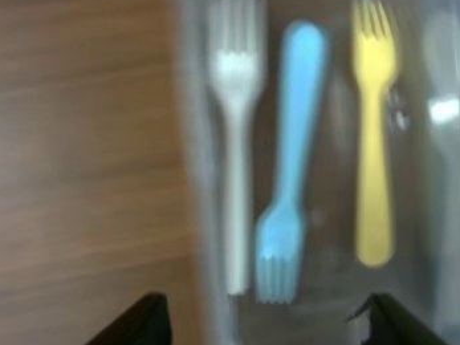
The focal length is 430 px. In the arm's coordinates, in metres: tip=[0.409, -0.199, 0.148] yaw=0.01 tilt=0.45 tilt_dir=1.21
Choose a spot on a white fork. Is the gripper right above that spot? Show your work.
White fork: pixel (237, 7)
Where the gripper would land: (223, 207)
Gap right in the image ≈ 0.007 m
Gap up in the image ≈ 0.116 m
Image right, in the arm's axes = (cos(yaw), sin(yaw)) = (cos(0.01), sin(0.01)) = (1.000, 0.010)
Image up, in the arm's axes = (-sin(yaw), cos(yaw)) = (-0.010, 1.000)
Move = gap right × image right + gap up × image up = 0.007 × (1.000, 0.010) + 0.116 × (-0.010, 1.000) = (0.006, 0.116) m
Target = tip + move = (0.409, -0.199) + (0.006, 0.116) = (0.415, -0.083) m
Distance to move = √(0.006² + 0.116²) = 0.116 m
Lined up (within 0.02 m)? 0.116 ≥ 0.02, so no
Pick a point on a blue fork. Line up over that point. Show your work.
Blue fork: pixel (305, 40)
Where the gripper would land: (223, 207)
Gap right in the image ≈ 0.047 m
Gap up in the image ≈ 0.100 m
Image right, in the arm's axes = (cos(yaw), sin(yaw)) = (cos(0.01), sin(0.01)) = (1.000, 0.010)
Image up, in the arm's axes = (-sin(yaw), cos(yaw)) = (-0.010, 1.000)
Move = gap right × image right + gap up × image up = 0.047 × (1.000, 0.010) + 0.100 × (-0.010, 1.000) = (0.046, 0.100) m
Target = tip + move = (0.409, -0.199) + (0.046, 0.100) = (0.455, -0.099) m
Distance to move = √(0.046² + 0.100²) = 0.110 m
Already lined up (within 0.02 m)? 0.110 ≥ 0.02, so no
